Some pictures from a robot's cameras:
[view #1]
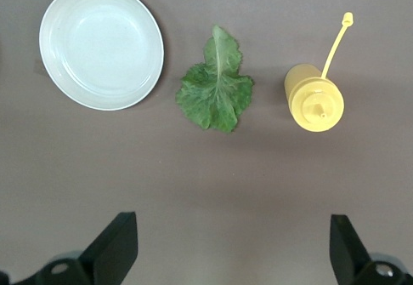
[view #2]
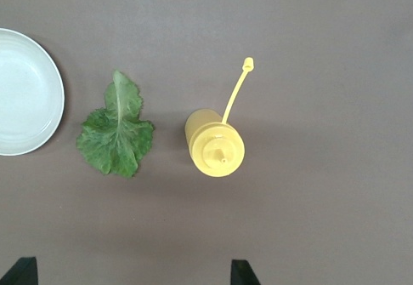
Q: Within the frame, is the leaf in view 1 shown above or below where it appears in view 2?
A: Above
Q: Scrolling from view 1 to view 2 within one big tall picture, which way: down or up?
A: Up
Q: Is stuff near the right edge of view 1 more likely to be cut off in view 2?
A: No
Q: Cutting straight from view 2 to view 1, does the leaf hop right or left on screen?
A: Right
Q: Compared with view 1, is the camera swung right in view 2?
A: Yes
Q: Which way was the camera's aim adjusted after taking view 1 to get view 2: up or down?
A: Up
